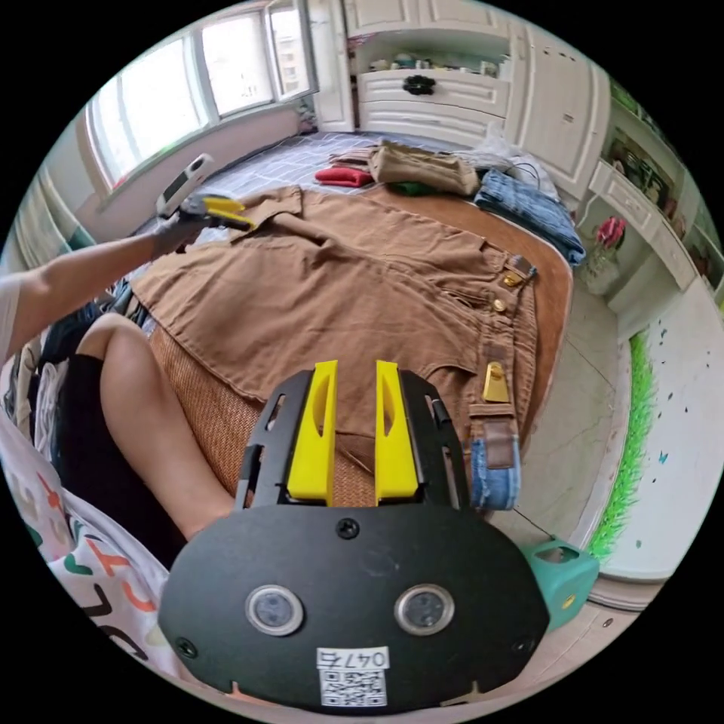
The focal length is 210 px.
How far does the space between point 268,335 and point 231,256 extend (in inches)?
14.49

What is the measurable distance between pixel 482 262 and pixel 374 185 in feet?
1.95

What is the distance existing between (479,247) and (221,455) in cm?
72.2

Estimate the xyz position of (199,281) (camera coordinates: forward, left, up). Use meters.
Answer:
(0.454, 0.455, 0.238)

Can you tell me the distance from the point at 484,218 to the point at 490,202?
0.266 ft

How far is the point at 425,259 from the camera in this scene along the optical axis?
415mm

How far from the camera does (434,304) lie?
358mm

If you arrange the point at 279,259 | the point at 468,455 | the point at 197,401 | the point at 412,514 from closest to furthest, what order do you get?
the point at 412,514 < the point at 468,455 < the point at 197,401 < the point at 279,259

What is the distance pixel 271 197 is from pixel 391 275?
75.8 cm

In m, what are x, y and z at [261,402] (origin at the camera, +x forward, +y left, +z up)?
(0.308, 0.161, -0.054)

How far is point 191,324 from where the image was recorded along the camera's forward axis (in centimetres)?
38.8

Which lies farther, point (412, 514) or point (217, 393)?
point (217, 393)

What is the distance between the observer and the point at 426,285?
37.0 cm

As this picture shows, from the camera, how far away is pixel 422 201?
59.4 cm

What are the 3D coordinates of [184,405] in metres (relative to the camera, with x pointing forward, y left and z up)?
(0.317, 0.346, -0.073)

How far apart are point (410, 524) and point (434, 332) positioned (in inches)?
12.39

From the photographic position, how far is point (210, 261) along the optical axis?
494mm

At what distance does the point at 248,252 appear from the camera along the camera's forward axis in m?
0.51

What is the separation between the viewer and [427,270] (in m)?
0.41

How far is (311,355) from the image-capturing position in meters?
0.34

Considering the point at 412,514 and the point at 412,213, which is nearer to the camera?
the point at 412,514

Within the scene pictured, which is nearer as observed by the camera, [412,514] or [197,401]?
[412,514]

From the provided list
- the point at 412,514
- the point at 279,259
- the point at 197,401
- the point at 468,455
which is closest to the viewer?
the point at 412,514
